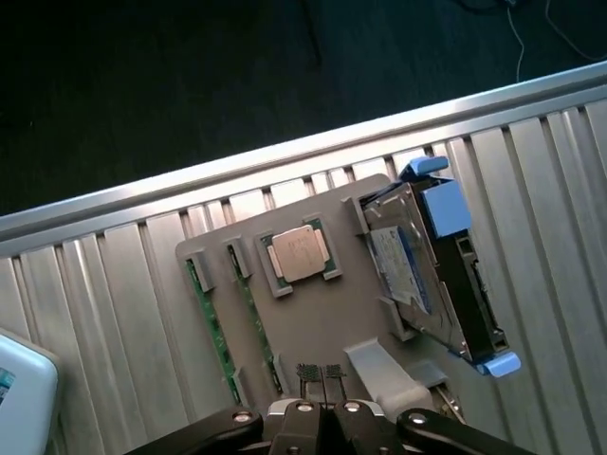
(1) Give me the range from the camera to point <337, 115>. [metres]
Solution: approximately 1.231 metres
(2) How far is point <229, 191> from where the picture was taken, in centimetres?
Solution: approximately 35.1 centimetres
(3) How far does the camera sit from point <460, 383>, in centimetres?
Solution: approximately 35.0 centimetres
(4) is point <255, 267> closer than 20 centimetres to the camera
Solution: no
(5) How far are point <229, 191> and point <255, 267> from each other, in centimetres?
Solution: approximately 7.6 centimetres
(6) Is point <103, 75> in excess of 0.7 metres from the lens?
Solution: yes
